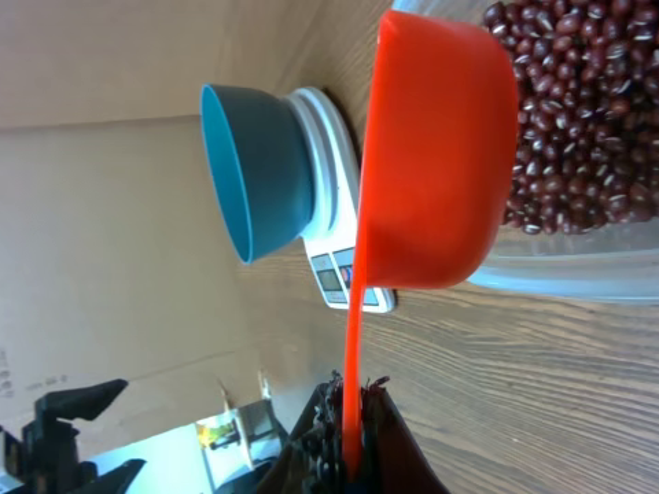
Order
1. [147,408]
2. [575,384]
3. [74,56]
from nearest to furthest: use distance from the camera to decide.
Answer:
[575,384], [74,56], [147,408]

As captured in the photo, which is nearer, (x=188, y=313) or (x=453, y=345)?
(x=453, y=345)

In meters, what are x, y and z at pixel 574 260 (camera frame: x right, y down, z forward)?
(0.071, 0.004, 0.123)

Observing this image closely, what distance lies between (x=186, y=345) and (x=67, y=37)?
0.734 metres

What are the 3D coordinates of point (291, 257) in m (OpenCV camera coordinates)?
(-0.055, 0.015, 0.673)

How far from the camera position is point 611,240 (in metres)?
0.147

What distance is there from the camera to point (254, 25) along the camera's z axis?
58.8 centimetres

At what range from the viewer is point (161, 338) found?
113.0 centimetres

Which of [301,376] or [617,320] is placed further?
[301,376]

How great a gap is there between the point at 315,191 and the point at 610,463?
28.5 cm

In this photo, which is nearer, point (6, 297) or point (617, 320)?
point (617, 320)

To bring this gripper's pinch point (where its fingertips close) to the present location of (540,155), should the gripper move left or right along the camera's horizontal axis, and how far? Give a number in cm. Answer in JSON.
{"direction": "right", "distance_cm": 7.4}

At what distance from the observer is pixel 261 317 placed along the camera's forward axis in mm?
1031

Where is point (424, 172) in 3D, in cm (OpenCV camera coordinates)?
(2.1, -1.6, 9.4)

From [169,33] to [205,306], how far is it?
2.219ft

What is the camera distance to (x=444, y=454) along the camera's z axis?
0.367m

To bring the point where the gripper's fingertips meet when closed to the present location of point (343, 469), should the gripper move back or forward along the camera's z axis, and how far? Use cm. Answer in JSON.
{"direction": "back", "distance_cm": 2.9}

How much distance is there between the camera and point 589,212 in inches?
5.91

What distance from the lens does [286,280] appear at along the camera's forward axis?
2.406ft

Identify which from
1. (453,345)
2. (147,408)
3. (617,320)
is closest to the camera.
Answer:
(617,320)

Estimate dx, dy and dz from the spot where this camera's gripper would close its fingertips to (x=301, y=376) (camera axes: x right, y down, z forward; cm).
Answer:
(-5.5, 19.5, 70.1)

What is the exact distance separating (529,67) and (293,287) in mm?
575

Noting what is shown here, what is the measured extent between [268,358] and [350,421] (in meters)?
1.053

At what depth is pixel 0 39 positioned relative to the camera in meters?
0.642

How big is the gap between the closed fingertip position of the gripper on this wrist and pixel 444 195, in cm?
4.9

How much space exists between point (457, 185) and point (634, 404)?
0.167 metres

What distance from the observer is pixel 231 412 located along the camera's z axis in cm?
119.6
